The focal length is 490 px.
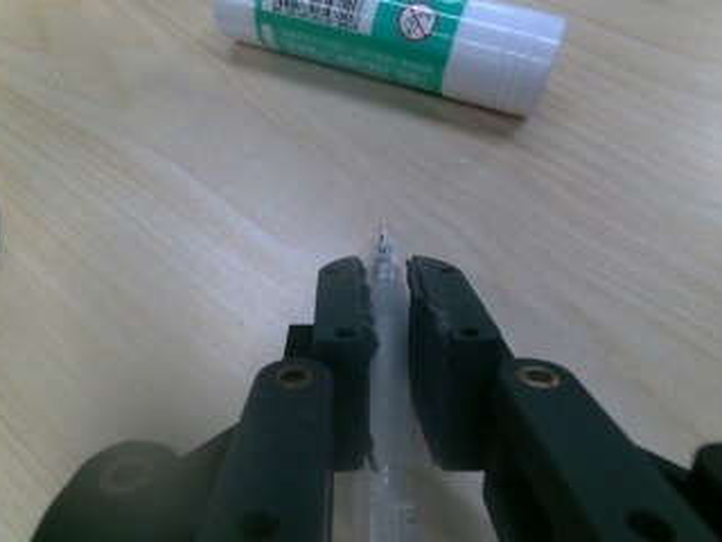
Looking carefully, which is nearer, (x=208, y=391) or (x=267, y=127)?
(x=208, y=391)

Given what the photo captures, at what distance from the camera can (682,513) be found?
0.048 metres

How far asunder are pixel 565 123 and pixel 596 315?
0.193ft

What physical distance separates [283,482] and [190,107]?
126 mm

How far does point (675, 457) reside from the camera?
0.104 metres

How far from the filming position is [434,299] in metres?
0.084

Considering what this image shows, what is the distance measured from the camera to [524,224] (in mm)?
128

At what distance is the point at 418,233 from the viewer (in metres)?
0.127

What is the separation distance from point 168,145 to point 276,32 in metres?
0.045

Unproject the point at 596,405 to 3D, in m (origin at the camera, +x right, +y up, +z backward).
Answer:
(0.030, -0.017, -0.064)

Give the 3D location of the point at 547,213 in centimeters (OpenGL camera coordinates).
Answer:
(4.8, 1.5, -13.0)

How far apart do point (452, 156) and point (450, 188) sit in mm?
11

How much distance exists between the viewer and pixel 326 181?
0.134 meters

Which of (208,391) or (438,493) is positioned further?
(208,391)

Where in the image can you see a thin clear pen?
(384,339)

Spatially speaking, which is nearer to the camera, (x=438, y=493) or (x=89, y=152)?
(x=438, y=493)

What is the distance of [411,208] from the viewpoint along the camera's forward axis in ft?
0.426

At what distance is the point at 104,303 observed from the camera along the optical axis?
4.64 inches
